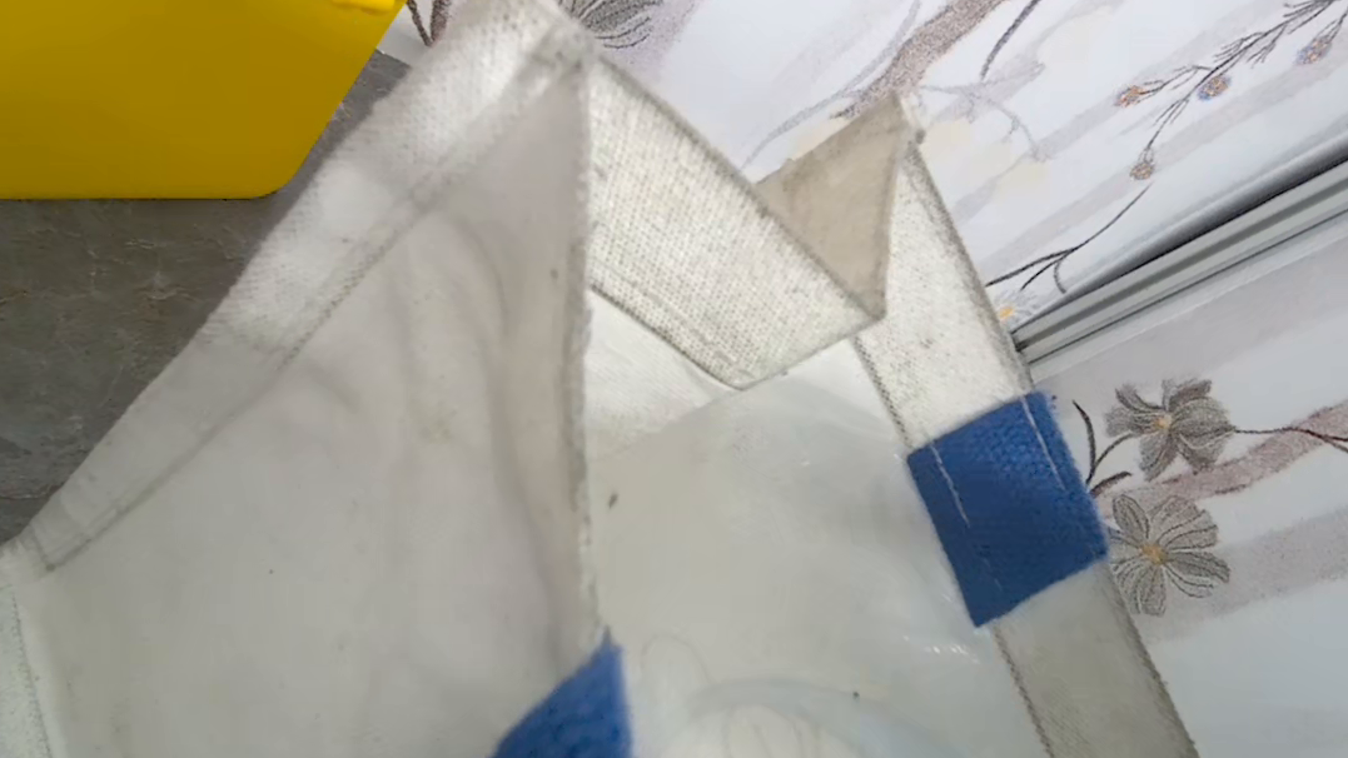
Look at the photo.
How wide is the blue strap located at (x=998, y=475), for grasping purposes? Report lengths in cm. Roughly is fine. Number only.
4
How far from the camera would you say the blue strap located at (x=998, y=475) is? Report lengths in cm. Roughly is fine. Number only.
21
